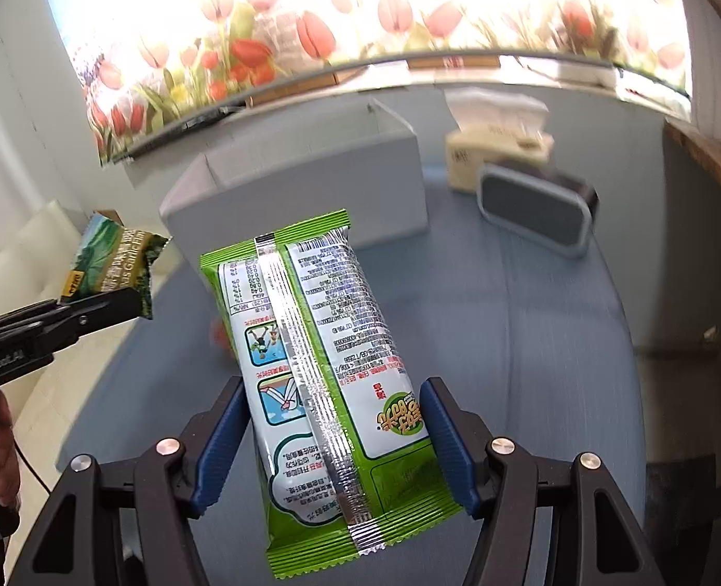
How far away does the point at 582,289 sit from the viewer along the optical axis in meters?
0.255

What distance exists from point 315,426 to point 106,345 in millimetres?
982

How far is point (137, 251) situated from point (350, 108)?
39.3 cm

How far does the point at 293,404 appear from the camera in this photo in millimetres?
99

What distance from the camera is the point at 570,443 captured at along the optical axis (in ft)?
0.552

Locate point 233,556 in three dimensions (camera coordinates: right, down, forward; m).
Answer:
(-0.084, 0.185, 0.153)

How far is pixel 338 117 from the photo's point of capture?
436mm

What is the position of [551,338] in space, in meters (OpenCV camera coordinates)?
(0.160, 0.036, 0.230)

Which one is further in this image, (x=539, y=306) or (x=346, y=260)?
(x=539, y=306)

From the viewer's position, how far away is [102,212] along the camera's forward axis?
3.178 feet

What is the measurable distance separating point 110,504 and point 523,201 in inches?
14.79

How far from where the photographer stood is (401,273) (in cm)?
32.0

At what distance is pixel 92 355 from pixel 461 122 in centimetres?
108.8

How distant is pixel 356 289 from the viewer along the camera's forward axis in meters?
0.130

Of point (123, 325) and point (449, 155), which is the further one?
point (123, 325)

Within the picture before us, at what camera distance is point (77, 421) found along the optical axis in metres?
0.250

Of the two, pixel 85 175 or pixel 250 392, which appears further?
pixel 85 175

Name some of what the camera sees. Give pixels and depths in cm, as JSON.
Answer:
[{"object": "larger light green packet", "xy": [323, 382], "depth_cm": 10.4}, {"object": "small crumpled bag", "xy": [118, 263], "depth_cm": 15.1}, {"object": "tulip-print curtain", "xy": [339, 38], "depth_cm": 41.9}, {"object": "tissue pack", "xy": [495, 155], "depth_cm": 33.8}, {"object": "blue table", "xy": [520, 330], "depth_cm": 24.3}]
